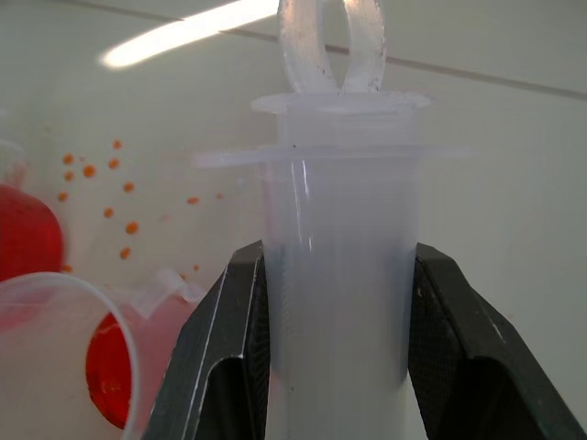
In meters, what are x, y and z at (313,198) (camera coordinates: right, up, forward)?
(0.005, 0.004, 0.072)

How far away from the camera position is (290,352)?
0.079 m

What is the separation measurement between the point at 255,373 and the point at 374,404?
33mm

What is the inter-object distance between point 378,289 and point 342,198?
0.021m

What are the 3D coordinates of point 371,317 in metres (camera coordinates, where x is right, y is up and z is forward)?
(0.017, -0.020, 0.076)

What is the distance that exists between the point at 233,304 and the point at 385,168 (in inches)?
1.54

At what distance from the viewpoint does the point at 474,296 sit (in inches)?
2.56

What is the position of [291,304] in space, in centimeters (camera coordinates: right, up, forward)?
(0.0, -1.8, 7.7)

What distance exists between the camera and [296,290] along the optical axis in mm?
77

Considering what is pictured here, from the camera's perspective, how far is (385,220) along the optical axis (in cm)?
7.3

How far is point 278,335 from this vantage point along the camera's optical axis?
80 mm

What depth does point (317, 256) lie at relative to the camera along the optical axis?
0.244 ft

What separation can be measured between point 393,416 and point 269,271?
4.5 cm

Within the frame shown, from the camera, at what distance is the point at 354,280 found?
2.95 inches

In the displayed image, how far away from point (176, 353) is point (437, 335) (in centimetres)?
4.6

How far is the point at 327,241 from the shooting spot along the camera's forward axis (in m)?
0.074

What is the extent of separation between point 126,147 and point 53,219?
65 mm

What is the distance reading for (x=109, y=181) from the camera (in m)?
0.234
